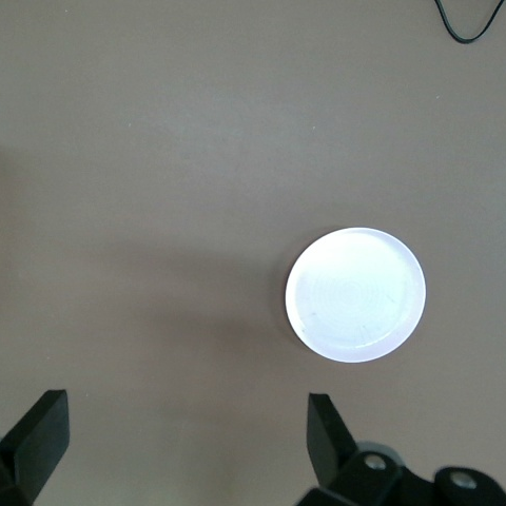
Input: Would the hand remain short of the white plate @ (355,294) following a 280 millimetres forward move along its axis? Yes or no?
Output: yes
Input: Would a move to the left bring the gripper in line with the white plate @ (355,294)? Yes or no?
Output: no
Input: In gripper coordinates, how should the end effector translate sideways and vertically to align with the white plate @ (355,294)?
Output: right 202 millimetres; down 40 millimetres
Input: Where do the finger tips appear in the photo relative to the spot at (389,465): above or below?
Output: above
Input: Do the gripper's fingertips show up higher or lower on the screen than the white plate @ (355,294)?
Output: lower
